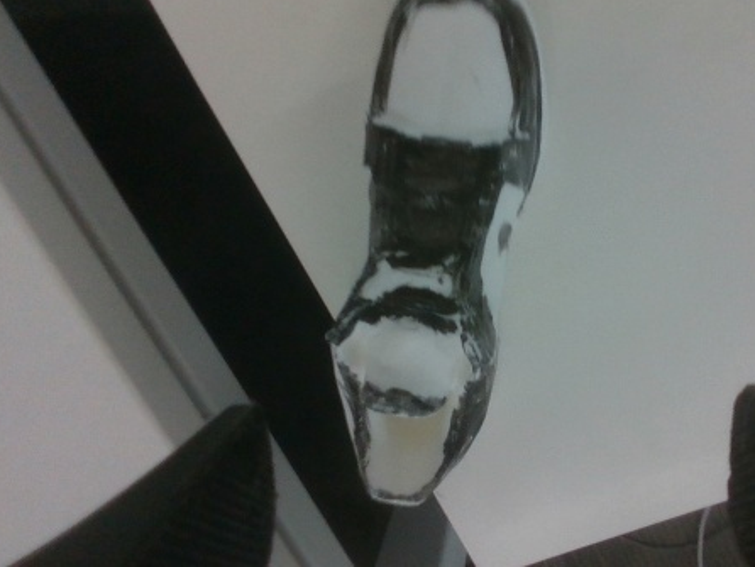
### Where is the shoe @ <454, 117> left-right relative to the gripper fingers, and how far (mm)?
Left 10 millimeters

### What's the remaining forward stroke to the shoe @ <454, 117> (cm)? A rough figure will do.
11 centimeters

